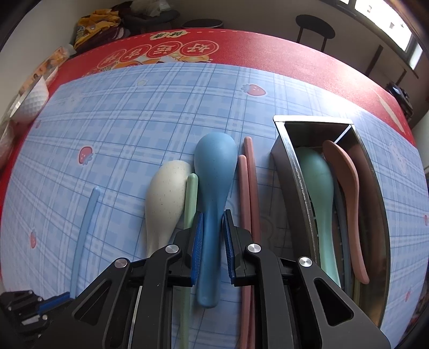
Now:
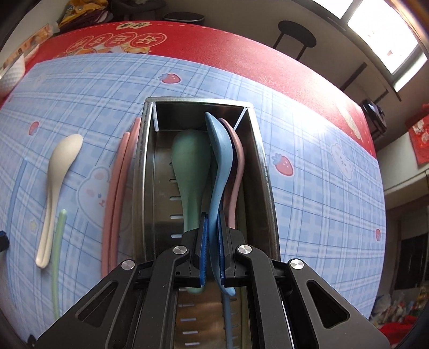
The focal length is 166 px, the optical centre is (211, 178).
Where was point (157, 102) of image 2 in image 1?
[285, 122]
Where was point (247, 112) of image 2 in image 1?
[352, 129]
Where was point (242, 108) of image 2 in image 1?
[346, 125]
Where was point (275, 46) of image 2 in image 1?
[298, 40]
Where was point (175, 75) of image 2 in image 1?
[257, 86]
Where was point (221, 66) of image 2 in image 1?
[291, 75]
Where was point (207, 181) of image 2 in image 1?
[332, 198]
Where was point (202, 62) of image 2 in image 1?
[272, 71]
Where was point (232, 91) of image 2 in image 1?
[314, 103]
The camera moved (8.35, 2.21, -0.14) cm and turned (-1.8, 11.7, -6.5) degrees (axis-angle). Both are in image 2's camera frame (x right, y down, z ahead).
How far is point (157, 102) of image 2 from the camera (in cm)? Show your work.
Same point in image 1: (285, 122)
Lens distortion: too large to triangulate
Depth by eye ≈ 12.3 cm
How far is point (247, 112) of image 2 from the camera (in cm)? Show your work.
Same point in image 1: (352, 129)
Lens distortion: too large to triangulate
Depth by eye ≈ 13.7 cm
